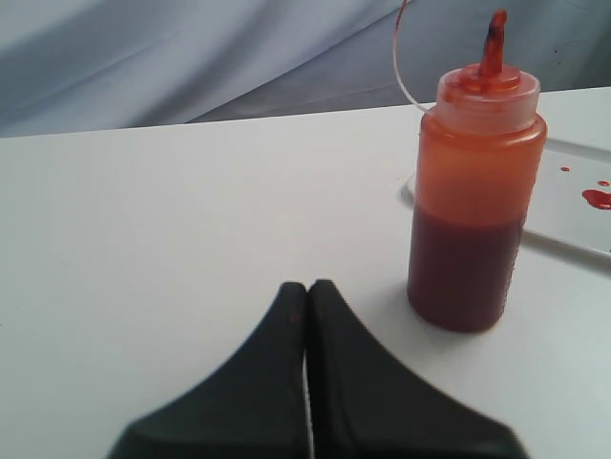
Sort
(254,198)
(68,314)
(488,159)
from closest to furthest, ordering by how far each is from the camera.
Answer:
(488,159)
(68,314)
(254,198)

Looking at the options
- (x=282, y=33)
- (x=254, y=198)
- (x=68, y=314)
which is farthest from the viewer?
(x=282, y=33)

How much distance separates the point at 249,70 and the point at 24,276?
836 millimetres

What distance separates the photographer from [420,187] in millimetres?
313

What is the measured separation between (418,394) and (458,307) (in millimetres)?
278

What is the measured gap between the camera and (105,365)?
0.343 meters

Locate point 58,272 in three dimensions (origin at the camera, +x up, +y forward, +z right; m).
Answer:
(-0.059, 0.436, -0.225)

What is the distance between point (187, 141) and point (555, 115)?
0.508 metres

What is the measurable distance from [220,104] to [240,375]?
1.149m

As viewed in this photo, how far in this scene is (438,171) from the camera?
11.46 inches

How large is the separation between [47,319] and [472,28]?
1202 mm

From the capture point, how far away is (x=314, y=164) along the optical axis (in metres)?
0.567

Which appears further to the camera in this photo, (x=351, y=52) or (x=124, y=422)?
(x=351, y=52)

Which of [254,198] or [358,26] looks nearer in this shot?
[254,198]

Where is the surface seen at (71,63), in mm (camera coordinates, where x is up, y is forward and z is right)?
(310, 1019, -500)

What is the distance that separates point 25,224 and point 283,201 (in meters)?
0.277

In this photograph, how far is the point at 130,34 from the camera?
1.035 m

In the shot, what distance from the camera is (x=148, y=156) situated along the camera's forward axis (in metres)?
0.621

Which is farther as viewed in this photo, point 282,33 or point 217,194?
point 282,33

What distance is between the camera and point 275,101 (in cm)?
122.3

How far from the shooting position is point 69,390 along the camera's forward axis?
0.327 metres

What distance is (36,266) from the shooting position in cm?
44.6

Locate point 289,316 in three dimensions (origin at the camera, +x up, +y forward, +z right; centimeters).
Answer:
(-2.4, 10.3, -0.3)
